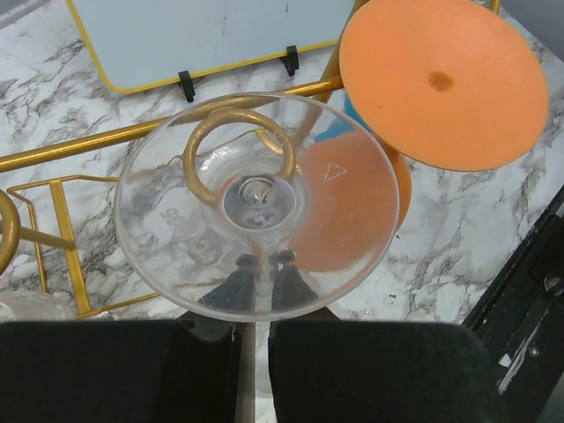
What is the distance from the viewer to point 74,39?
462mm

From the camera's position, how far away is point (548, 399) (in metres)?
0.441

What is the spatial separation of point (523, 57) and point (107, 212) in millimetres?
423

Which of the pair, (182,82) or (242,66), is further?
(242,66)

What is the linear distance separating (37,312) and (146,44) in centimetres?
32.0

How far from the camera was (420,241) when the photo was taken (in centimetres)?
46.8

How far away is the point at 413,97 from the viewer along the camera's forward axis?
0.117 metres

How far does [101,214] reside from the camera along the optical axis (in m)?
0.415

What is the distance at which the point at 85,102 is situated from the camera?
0.444 meters

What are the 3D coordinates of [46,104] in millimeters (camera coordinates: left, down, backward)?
(305, -142, -436)

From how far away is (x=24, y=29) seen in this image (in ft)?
1.493

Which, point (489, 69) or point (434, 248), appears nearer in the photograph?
point (489, 69)

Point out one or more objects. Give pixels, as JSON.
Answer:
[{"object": "wine glass", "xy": [339, 225]}]

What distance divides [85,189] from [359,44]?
0.404 metres

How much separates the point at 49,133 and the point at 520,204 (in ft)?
2.145

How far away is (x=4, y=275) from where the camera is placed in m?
0.384

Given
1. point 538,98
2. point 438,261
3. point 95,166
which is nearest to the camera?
point 538,98

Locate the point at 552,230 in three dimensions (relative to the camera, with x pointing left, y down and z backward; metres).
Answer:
(-0.394, 0.022, -0.503)
